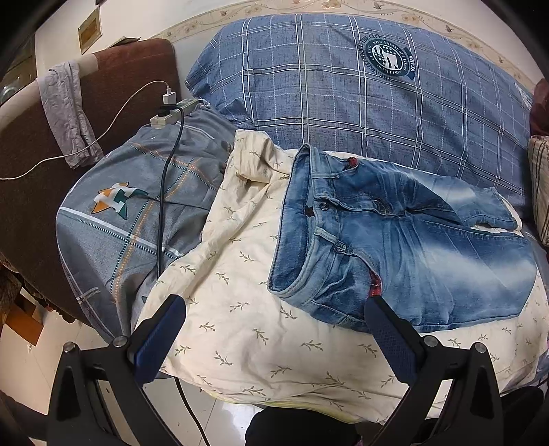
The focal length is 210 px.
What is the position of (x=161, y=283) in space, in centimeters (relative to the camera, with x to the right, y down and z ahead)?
(-15.2, 6.5, 25.0)

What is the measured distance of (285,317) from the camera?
0.816 ft

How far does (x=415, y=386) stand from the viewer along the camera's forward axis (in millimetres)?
43

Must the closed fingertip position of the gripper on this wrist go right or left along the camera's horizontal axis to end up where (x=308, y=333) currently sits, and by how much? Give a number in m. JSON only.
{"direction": "right", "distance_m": 0.042}

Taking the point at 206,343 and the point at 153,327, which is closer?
the point at 153,327

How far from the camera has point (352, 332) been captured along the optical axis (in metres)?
0.221

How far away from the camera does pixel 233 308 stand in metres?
0.258

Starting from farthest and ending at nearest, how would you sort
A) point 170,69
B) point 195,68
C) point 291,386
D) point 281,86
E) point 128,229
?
point 170,69, point 195,68, point 281,86, point 128,229, point 291,386

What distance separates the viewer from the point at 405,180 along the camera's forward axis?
313 millimetres

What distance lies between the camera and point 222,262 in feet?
1.019

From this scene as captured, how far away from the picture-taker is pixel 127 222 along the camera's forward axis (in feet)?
0.877

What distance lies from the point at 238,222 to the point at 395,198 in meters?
0.275

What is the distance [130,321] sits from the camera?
0.832ft

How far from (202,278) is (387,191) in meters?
0.338

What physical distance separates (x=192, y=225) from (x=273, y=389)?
10.76 inches

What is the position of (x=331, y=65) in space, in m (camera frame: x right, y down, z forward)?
(0.144, -0.423, 0.378)

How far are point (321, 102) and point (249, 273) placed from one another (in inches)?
17.11

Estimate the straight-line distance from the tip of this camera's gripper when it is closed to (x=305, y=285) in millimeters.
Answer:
112

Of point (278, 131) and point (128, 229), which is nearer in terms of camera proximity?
point (128, 229)

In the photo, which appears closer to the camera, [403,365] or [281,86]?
[403,365]

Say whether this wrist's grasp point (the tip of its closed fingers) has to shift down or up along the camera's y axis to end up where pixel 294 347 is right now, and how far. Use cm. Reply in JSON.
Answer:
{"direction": "down", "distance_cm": 9.6}

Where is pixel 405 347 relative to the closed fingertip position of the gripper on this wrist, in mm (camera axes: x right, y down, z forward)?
(53, 10, -67)

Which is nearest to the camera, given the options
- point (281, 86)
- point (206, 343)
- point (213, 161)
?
point (206, 343)

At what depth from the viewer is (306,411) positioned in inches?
6.60

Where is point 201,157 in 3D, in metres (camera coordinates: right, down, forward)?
(-0.150, -0.163, 0.397)

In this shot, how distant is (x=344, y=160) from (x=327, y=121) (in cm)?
11.7

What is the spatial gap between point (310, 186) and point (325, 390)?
0.328 meters
